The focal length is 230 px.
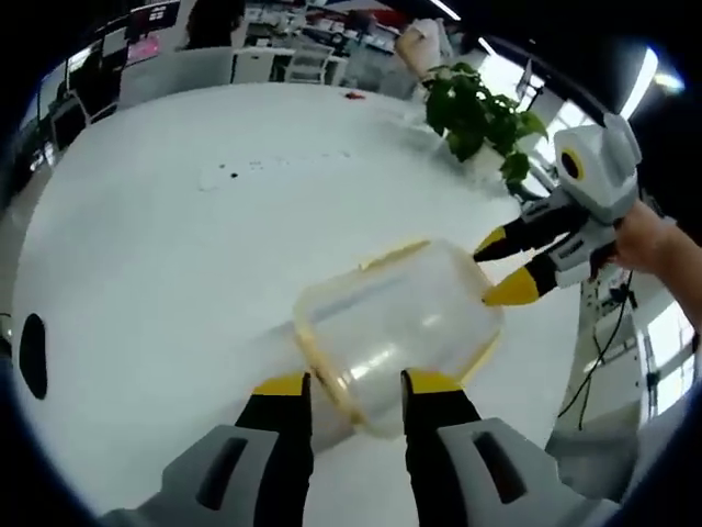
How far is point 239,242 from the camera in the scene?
22.3 centimetres

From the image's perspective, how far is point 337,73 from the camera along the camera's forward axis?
2.032 m

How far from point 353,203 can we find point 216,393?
0.919ft

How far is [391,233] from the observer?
0.308 meters

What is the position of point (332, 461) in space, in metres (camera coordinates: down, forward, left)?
(0.158, 0.135, 0.019)

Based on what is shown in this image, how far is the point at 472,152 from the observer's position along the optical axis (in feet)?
1.615

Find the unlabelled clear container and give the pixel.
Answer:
(397, 329)

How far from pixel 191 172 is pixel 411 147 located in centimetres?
50.6

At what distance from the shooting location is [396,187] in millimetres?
385

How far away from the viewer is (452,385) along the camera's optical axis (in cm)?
8.5

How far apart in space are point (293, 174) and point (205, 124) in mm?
268

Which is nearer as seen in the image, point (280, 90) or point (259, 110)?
point (259, 110)

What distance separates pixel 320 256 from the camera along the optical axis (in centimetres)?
24.8

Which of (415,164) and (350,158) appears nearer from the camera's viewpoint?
(350,158)

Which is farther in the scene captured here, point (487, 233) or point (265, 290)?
point (487, 233)

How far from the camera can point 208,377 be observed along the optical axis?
142mm

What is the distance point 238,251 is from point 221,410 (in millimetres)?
152

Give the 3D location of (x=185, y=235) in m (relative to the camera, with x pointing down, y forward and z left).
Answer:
(-0.031, 0.203, 0.187)
